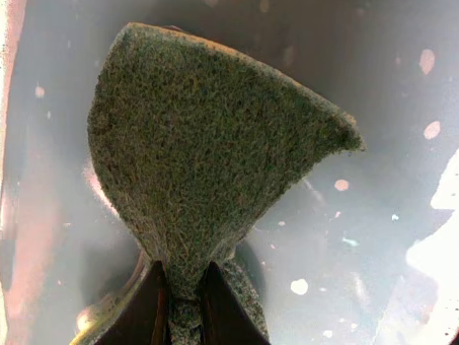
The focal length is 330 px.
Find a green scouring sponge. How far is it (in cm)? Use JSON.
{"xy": [202, 153], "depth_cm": 8.2}
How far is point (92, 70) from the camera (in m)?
0.102
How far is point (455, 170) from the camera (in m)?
0.105
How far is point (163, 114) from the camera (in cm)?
8.2
